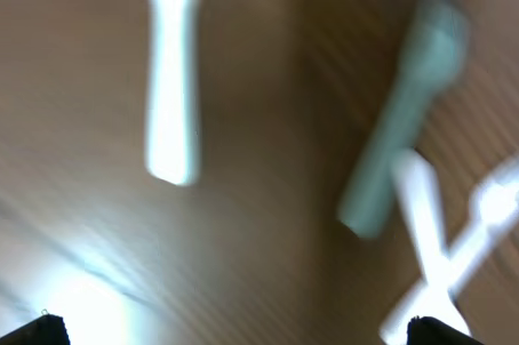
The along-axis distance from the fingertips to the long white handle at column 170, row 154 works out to 5.8 in.
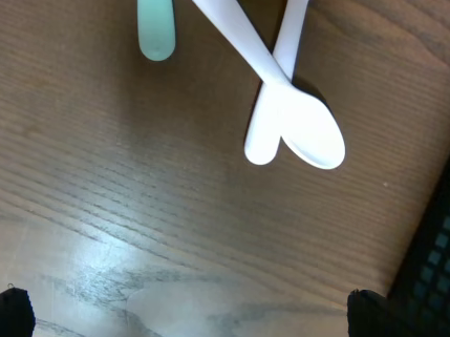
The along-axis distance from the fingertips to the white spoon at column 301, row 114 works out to 5.6 in.
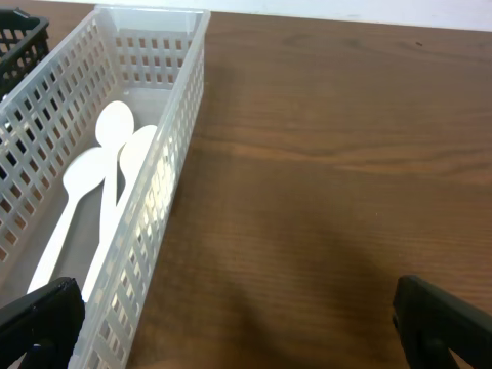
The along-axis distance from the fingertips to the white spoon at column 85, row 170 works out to 8.2 in.
